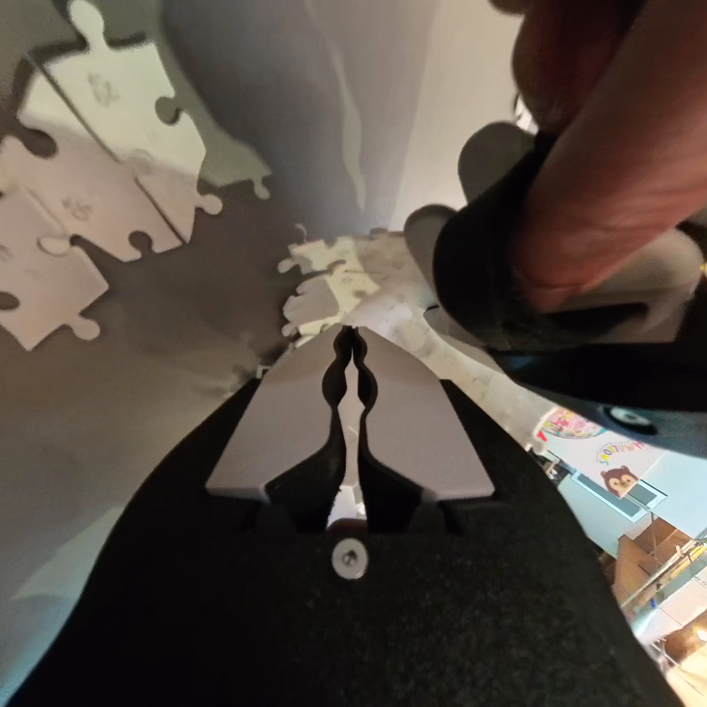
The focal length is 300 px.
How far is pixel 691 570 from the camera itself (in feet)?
12.217

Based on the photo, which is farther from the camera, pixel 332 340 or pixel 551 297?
pixel 332 340

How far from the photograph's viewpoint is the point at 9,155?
0.209ft

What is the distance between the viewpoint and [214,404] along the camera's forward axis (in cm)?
13.6

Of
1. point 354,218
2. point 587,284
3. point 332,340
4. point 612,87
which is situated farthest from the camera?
point 354,218

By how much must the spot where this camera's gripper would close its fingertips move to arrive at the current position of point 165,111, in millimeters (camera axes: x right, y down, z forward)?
(-48, -53, -65)

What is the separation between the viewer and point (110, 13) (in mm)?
65

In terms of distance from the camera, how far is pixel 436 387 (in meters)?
0.092

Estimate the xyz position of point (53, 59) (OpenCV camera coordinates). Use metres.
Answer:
(-0.064, -0.062, 0.063)

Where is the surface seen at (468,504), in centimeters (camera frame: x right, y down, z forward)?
(2.4, 3.1, 6.2)

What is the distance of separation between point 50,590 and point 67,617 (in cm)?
2.8

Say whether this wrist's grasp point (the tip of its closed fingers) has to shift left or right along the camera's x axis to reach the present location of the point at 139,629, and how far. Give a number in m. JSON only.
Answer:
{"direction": "left", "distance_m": 0.029}

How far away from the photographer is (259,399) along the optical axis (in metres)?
0.086

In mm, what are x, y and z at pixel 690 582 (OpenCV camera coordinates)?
(4144, 2815, 3642)

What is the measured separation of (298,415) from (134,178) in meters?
0.077

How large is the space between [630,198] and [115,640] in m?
0.089

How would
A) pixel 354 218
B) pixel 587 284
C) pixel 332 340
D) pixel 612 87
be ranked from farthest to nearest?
pixel 354 218, pixel 332 340, pixel 587 284, pixel 612 87

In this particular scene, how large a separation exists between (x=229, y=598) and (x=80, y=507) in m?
0.119

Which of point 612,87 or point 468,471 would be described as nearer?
point 612,87

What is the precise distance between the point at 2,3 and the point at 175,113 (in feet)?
0.098

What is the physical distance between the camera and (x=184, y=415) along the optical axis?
5.06 inches

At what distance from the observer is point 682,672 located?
137.90 inches

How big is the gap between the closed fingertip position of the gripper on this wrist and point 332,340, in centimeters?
3.1

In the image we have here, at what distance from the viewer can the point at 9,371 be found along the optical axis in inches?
3.30

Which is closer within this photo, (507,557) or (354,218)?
(507,557)

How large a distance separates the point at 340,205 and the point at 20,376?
4.76 inches

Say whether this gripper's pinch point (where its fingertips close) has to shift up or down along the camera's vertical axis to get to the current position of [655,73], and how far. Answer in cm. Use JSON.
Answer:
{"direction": "up", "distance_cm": 1.7}
